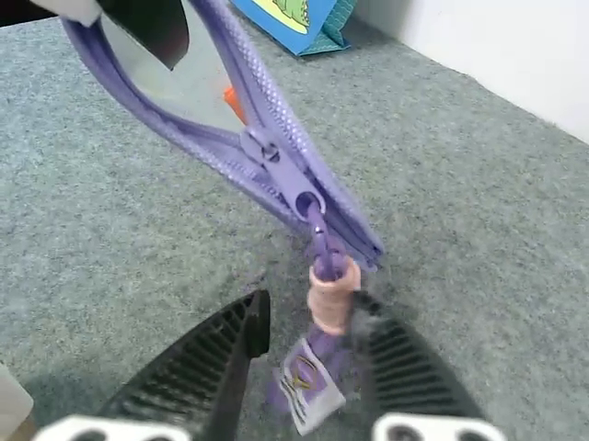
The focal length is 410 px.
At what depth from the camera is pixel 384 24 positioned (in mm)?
549

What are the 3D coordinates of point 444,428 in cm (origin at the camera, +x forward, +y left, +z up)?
(7.4, -2.5, -3.7)

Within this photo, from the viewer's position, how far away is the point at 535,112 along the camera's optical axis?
1.468ft

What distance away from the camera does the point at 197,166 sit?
34.8cm

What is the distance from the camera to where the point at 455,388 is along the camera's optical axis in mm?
86

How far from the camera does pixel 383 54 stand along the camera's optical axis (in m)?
0.514

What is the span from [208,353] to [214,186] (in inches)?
9.73

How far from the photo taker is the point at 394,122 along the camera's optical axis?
0.414 meters

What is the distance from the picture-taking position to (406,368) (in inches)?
3.66

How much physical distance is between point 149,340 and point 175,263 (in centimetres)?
5.6

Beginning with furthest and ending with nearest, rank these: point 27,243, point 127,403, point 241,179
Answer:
point 27,243 > point 241,179 > point 127,403

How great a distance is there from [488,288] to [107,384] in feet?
0.810

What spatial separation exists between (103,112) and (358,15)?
37.0cm

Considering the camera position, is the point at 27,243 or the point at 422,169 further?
the point at 422,169

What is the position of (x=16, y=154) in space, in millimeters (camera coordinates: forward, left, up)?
(339, 235, 54)

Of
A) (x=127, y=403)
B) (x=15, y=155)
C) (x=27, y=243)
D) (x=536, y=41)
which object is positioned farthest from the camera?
(x=536, y=41)

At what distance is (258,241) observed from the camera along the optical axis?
300 mm

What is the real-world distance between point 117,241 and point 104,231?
0.013 metres

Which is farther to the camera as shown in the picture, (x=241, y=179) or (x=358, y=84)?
(x=358, y=84)

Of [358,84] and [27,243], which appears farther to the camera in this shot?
[358,84]

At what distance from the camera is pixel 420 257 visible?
0.994ft

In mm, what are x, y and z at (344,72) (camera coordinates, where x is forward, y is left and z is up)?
(476, -47, 171)

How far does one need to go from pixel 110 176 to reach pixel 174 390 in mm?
286
